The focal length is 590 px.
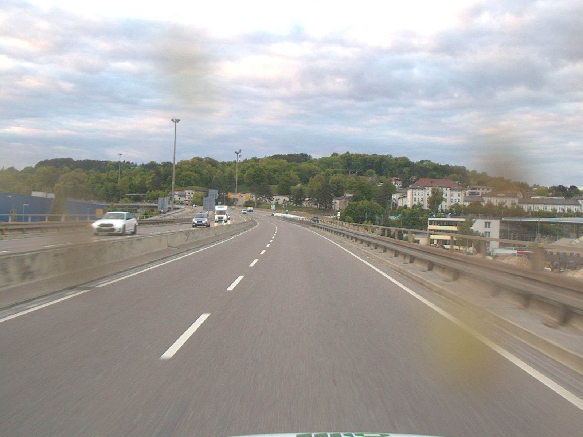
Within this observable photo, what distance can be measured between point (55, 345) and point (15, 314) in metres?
2.64

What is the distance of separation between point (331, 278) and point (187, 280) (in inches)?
139

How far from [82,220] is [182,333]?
119 ft

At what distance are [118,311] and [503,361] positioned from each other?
5959 millimetres

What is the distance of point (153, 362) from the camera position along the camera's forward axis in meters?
6.19

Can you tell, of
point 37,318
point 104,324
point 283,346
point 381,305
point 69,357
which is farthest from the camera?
point 381,305

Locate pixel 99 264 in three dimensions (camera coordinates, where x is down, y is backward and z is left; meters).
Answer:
(1.18, -16.12, 5.20)

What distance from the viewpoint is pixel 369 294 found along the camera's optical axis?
11.7 metres

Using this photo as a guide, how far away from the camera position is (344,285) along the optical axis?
43.1ft

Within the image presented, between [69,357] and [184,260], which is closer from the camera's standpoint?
[69,357]

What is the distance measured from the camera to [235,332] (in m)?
7.78

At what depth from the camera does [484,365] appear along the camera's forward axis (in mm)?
6064

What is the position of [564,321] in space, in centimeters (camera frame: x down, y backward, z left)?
(126, -744, -350)

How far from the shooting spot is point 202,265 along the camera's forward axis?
60.5ft

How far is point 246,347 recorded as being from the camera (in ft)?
22.3

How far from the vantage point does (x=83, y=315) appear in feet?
29.7

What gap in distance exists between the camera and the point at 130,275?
15.2 meters

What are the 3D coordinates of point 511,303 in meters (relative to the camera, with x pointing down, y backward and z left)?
(1.30, -9.37, -3.54)

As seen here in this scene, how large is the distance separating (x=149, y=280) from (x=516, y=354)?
9534mm

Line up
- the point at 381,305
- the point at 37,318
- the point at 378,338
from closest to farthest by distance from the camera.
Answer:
the point at 378,338 < the point at 37,318 < the point at 381,305

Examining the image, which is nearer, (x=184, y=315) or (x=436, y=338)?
(x=436, y=338)

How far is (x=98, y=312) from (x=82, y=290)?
2975mm

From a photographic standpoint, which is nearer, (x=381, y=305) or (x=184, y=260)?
(x=381, y=305)
